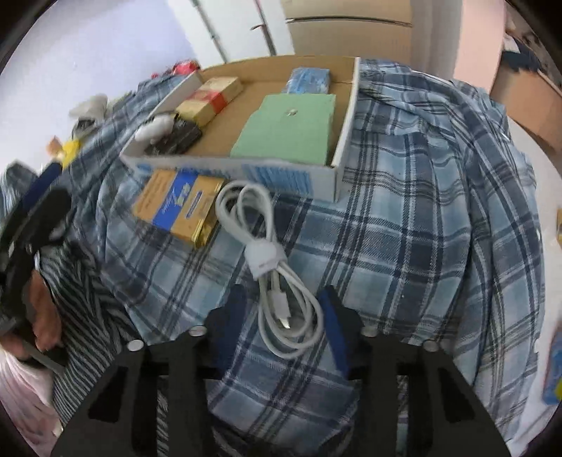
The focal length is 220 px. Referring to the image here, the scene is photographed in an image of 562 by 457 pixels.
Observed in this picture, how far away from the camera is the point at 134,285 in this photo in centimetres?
16.0

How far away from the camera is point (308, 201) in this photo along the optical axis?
156 mm

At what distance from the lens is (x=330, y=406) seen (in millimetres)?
96

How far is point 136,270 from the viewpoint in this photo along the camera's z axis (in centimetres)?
16.8

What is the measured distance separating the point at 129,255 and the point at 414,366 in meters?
0.23

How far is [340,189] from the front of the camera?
0.15m

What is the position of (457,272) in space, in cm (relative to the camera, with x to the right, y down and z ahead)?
(10.6, 2.2, 9.6)

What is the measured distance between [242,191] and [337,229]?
69 mm

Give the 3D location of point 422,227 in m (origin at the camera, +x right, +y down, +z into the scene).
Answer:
(0.100, -0.005, 0.128)

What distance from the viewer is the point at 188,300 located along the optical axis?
145mm

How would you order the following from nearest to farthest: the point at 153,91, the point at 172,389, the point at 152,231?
the point at 172,389, the point at 152,231, the point at 153,91

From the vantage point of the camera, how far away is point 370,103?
19.2cm

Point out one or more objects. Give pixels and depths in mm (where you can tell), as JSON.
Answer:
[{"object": "orange-and-blue carton", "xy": [179, 204], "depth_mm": 161}, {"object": "blue plaid cloth", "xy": [422, 211], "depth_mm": 132}, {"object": "coiled white cable", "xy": [274, 267]}, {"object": "white plush toy", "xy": [155, 128], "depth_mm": 177}, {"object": "shallow cardboard box", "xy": [346, 141], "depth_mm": 129}, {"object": "green pouch", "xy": [292, 127], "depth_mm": 152}]

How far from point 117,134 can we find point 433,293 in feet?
1.56

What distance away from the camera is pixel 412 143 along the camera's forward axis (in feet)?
0.50

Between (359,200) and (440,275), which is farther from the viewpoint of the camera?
(359,200)

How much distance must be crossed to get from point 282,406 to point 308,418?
0.02 metres

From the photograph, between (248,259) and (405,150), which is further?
(405,150)
